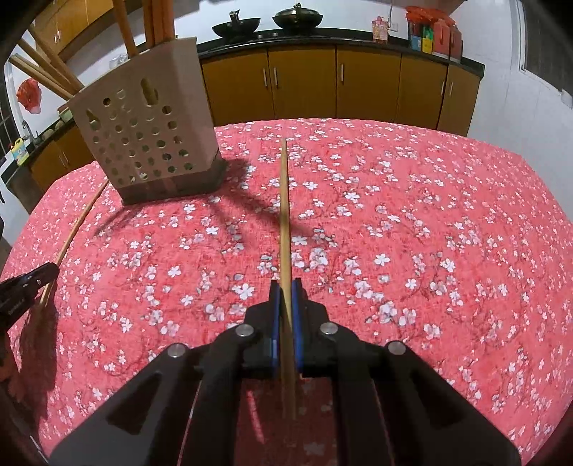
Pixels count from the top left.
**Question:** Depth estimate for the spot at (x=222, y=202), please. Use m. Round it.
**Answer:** 0.19 m

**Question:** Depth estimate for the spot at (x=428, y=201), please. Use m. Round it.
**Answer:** 0.17 m

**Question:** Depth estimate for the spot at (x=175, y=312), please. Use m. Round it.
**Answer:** 0.12 m

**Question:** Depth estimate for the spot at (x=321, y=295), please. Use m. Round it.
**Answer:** 0.13 m

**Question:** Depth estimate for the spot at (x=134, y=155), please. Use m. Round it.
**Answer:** 0.16 m

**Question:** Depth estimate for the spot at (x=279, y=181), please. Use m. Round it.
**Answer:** 0.20 m

